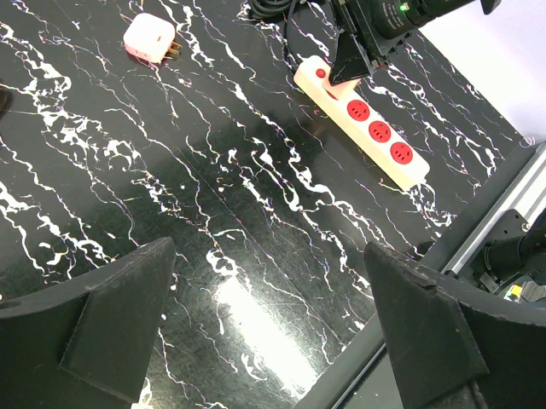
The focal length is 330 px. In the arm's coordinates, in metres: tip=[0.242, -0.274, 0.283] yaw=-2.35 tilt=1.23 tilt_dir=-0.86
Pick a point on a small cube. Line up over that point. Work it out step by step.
Small cube: at (148, 37)
Spot straight below the gripper: (217, 299)
Gap right in the image ≈ -0.122 m
Gap up in the image ≈ 0.347 m
Image right, in the arm's axes = (cos(yaw), sin(yaw)) = (cos(-2.35), sin(-2.35)) = (-0.703, -0.711)
Image up, in the arm's axes = (-sin(yaw), cos(yaw)) = (0.711, -0.703)
Move = gap right · image right + gap up · image up = -0.122 · (-0.703, -0.711) + 0.347 · (0.711, -0.703) = (0.332, -0.157) m
Goal = tip + move = (0.242, -0.274) + (0.332, -0.157) = (0.574, -0.431) m
Distance to move = √(0.332² + (-0.157)²) = 0.367 m
Lined up to begin with (within 0.02 m)? 0.367 ≥ 0.02, so no
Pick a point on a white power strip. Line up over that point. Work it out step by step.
White power strip: at (342, 104)
Spot straight below the gripper: (217, 299)
Gap right in the image ≈ 0.160 m
Gap up in the image ≈ 0.282 m
Image right, in the arm's axes = (cos(yaw), sin(yaw)) = (cos(-2.35), sin(-2.35)) = (-0.703, -0.711)
Image up, in the arm's axes = (-sin(yaw), cos(yaw)) = (0.711, -0.703)
Move = gap right · image right + gap up · image up = 0.160 · (-0.703, -0.711) + 0.282 · (0.711, -0.703) = (0.088, -0.312) m
Goal = tip + move = (0.242, -0.274) + (0.088, -0.312) = (0.330, -0.586) m
Distance to move = √(0.088² + (-0.312)²) = 0.324 m
Lined up to begin with (within 0.02 m)? 0.324 ≥ 0.02, so no
